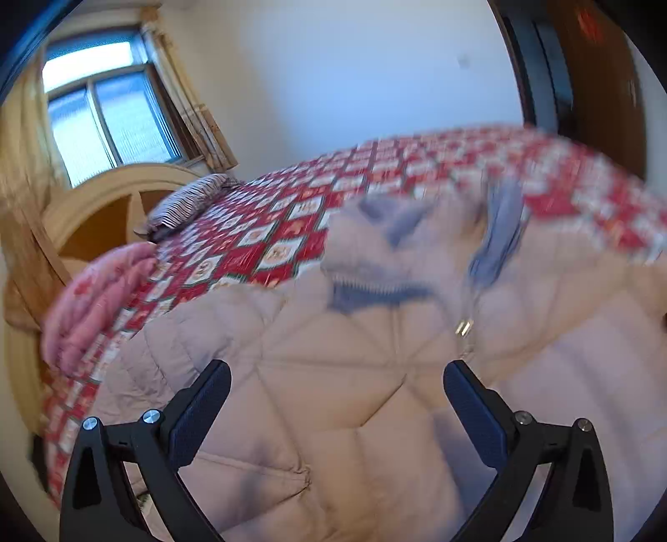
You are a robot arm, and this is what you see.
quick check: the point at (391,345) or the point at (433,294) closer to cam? That would be the point at (391,345).
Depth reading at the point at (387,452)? It's roughly 11.8 centimeters from the lens.
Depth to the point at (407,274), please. The point at (407,274) sits about 24.1 centimeters away.
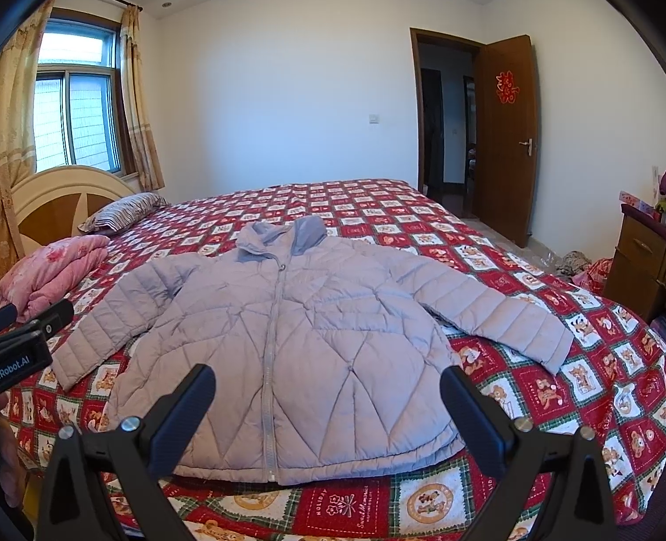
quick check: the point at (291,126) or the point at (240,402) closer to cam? That would be the point at (240,402).
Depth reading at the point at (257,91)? It's roughly 196.3 centimeters from the lens.
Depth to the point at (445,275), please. The point at (445,275) sits about 51.1 centimeters away.
